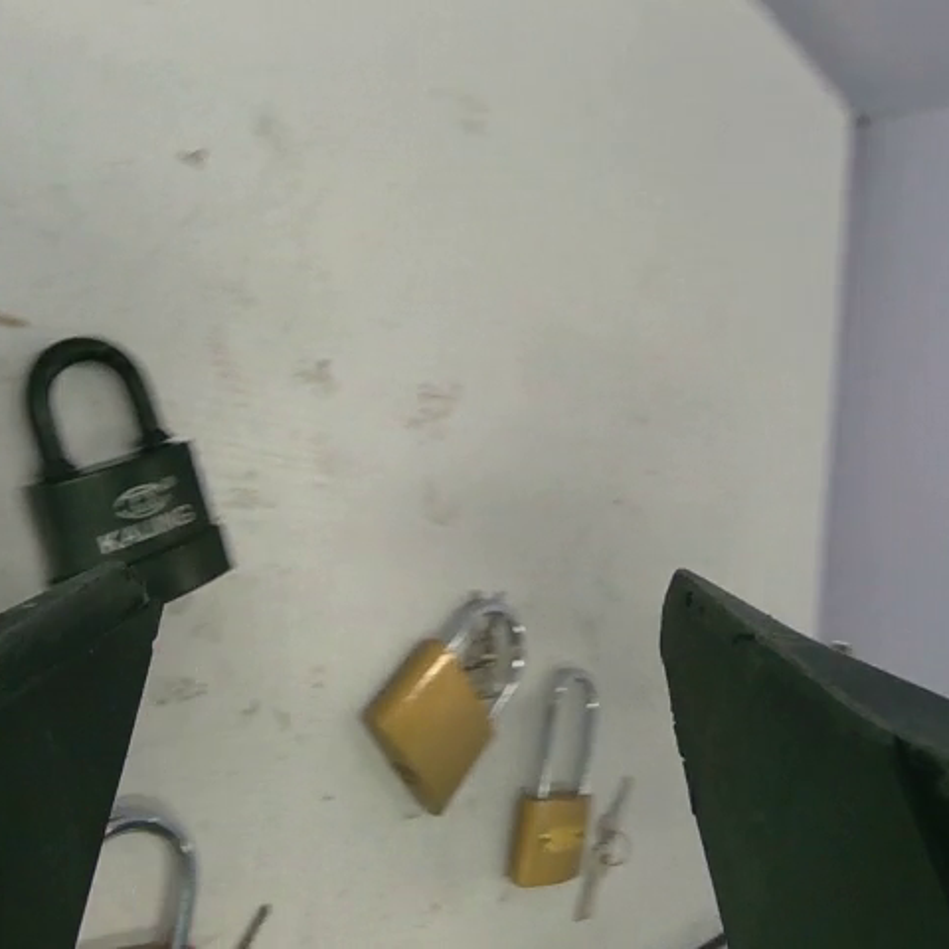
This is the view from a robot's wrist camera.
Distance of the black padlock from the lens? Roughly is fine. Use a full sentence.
From the lens, the black padlock is about 0.27m away.
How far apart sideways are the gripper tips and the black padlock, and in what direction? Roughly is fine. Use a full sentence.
The horizontal offset in the image from the tool tip to the black padlock is 0.09m to the left.
